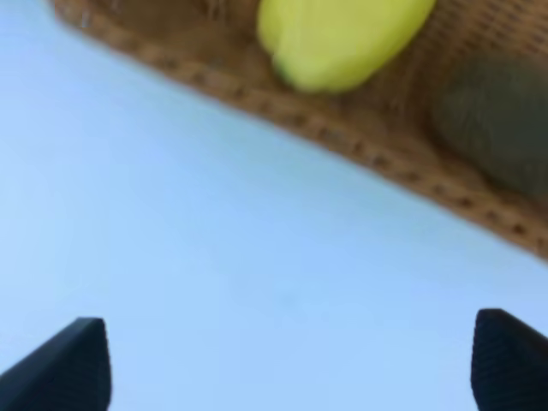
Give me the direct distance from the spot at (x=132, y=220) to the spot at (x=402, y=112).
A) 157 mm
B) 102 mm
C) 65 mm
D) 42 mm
A
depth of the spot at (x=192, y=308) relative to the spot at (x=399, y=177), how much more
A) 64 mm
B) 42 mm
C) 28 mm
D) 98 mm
A
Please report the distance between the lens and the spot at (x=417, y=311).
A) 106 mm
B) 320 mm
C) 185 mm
B
